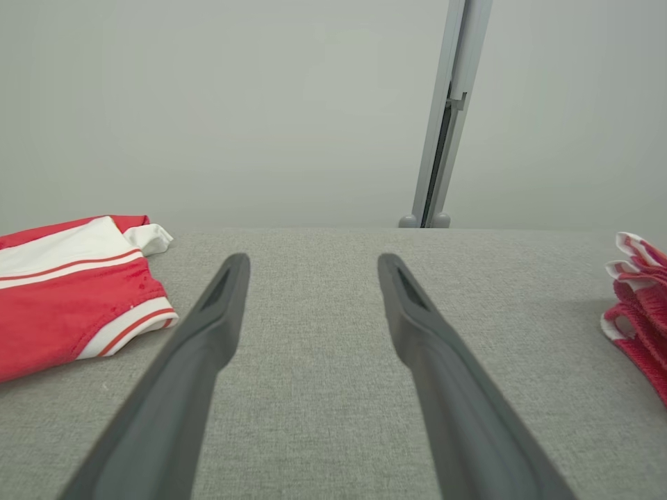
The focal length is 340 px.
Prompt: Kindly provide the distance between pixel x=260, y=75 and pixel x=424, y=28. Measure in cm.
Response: 31.0 centimetres

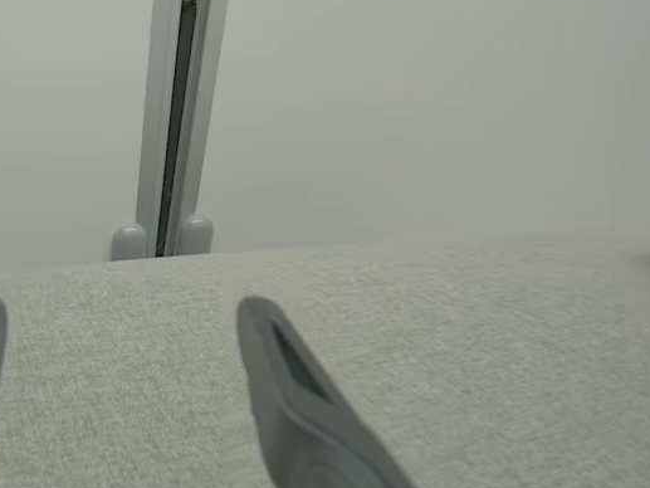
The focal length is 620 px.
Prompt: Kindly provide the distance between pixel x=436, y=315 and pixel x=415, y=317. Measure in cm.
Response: 1.2 centimetres

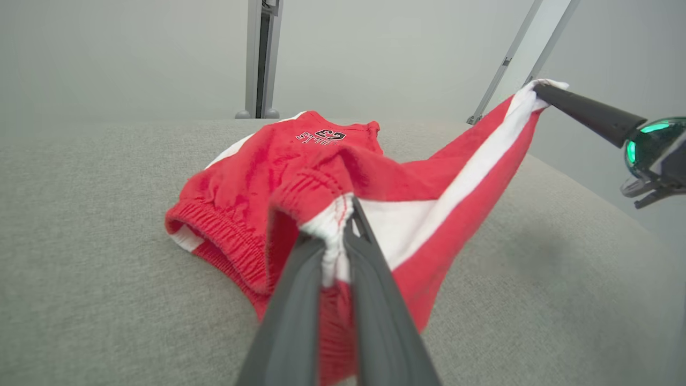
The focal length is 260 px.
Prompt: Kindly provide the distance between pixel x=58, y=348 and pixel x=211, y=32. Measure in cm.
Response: 60.6 centimetres

